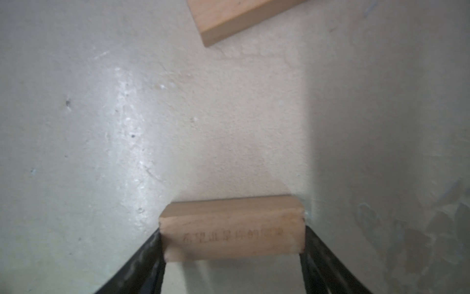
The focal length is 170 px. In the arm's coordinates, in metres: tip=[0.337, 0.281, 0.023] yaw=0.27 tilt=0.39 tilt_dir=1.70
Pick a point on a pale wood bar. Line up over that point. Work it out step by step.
Pale wood bar: pixel (231, 229)
Going straight down, the gripper lands at: (230, 239)
Error right in the picture ≈ 0.001 m
Error up in the picture ≈ 0.010 m
Picture right, in the arm's axes = (cos(yaw), sin(yaw)) = (cos(0.27), sin(0.27)) = (0.964, 0.267)
Picture up, in the arm's axes = (-sin(yaw), cos(yaw)) = (-0.267, 0.964)
Move = error right · picture right + error up · picture up = 0.001 · (0.964, 0.267) + 0.010 · (-0.267, 0.964) = (-0.002, 0.010) m
Target = tip + move = (0.337, 0.281) + (-0.002, 0.010) = (0.335, 0.291) m
Distance to move = √((-0.002)² + 0.010²) = 0.010 m
Lined up before the move (within 0.02 m)? 0.010 < 0.02, so yes
